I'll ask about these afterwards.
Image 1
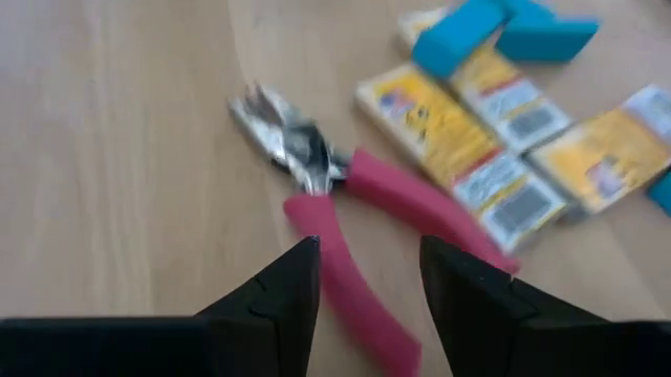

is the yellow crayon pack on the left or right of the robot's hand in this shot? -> Right
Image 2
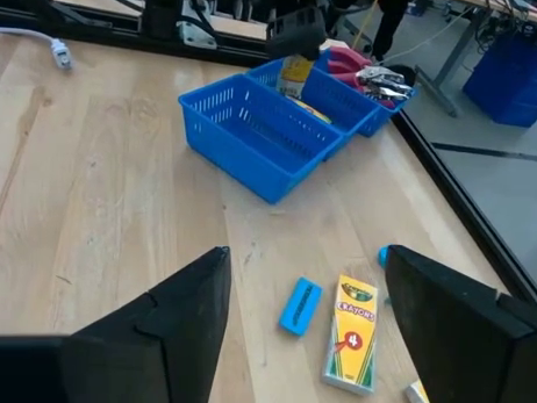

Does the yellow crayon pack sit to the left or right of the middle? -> Right
